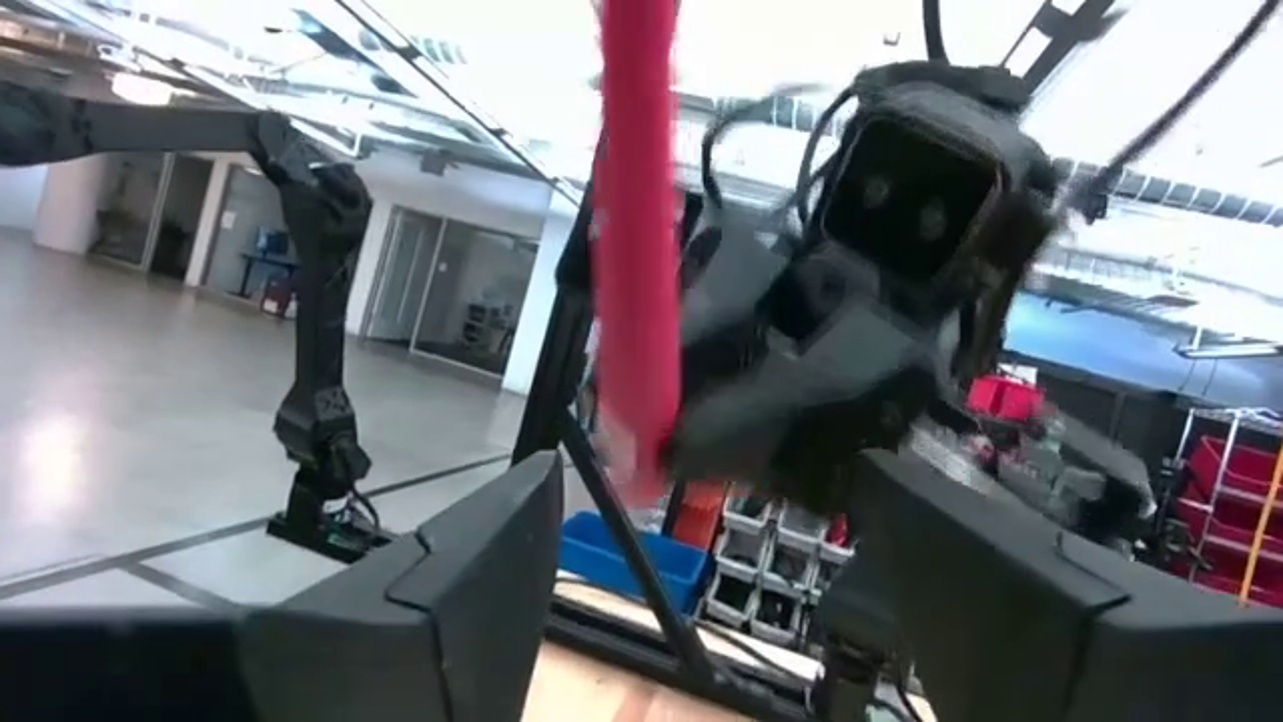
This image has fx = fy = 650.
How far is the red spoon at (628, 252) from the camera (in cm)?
11.2
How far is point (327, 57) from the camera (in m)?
4.680
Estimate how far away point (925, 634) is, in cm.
8.5
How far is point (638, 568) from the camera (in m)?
0.649
